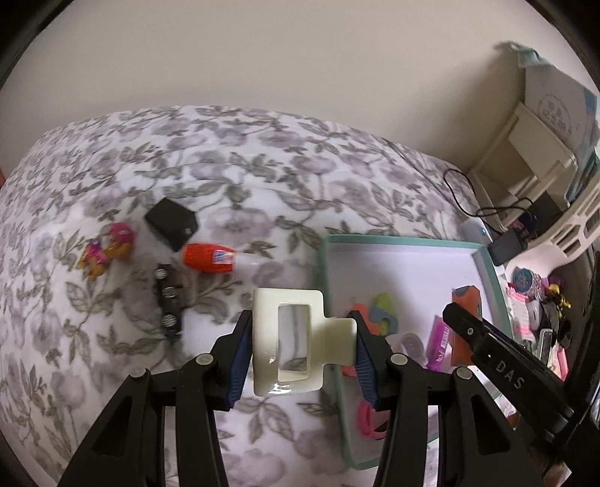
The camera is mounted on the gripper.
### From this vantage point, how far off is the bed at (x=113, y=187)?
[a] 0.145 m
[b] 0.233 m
b

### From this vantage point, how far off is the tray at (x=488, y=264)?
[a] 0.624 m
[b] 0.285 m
b

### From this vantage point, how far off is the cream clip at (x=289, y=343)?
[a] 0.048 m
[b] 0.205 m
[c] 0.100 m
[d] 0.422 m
b

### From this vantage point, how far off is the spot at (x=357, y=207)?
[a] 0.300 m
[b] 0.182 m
a

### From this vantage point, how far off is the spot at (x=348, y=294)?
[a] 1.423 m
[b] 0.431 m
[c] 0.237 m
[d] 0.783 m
c

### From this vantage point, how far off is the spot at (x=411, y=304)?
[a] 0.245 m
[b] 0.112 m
a

